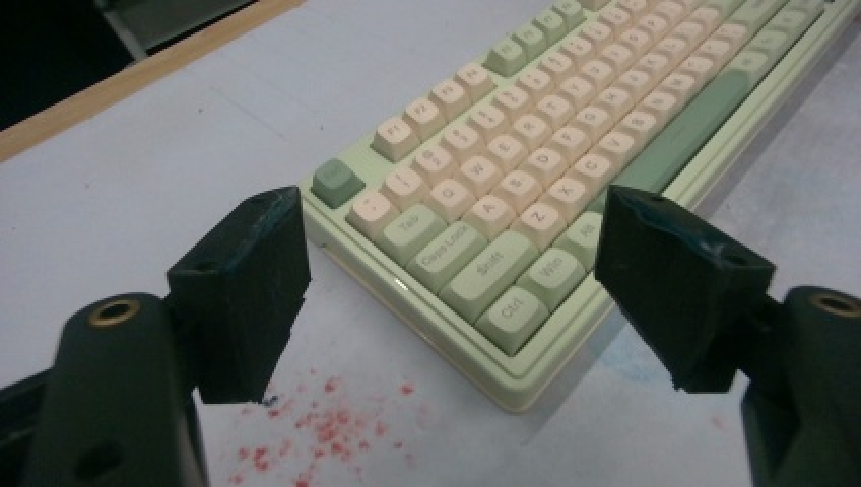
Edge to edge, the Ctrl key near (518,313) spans 2 cm.
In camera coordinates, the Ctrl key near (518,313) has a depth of 16 cm.
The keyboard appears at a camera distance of 22 cm.
